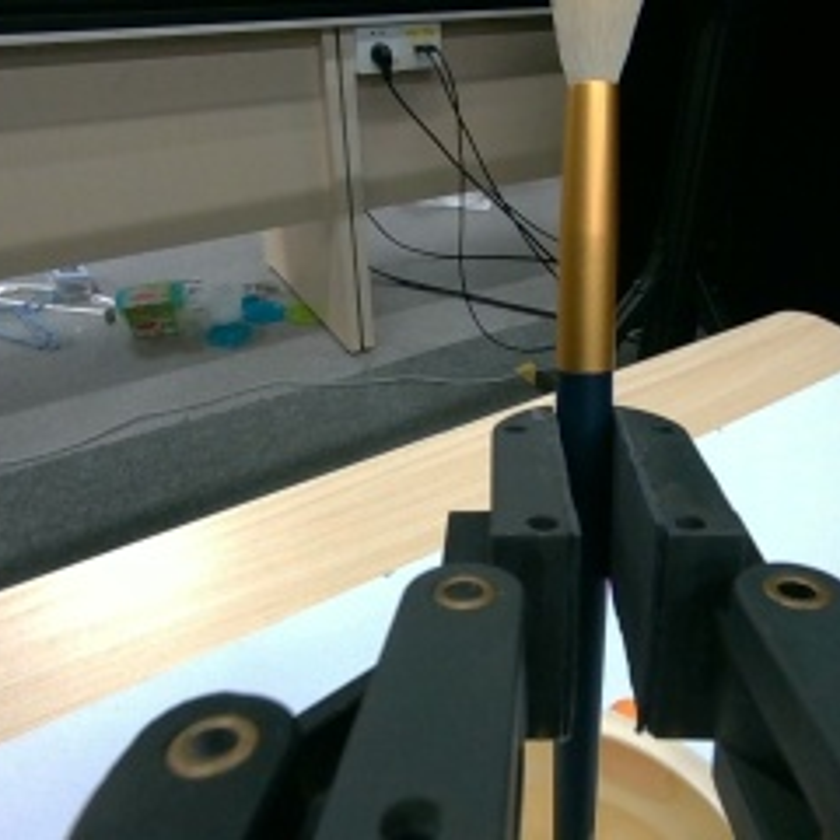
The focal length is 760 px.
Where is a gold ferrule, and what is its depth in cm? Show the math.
Location: (596, 131)
Edge pixels: (585, 372), (593, 82)
Size in pixels = sqrt((593 - 585)**2 + (372 - 82)**2) = 290 px
Physical size ~ 3.4 cm
Depth = focal length * physical size / size in pixels = 760 * 3.4 / 290 = 8.9 cm
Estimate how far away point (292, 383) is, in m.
1.667
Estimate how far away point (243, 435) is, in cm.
151.3
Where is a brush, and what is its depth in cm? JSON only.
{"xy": [589, 358], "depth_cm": 9.4}
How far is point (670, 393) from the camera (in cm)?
48.3
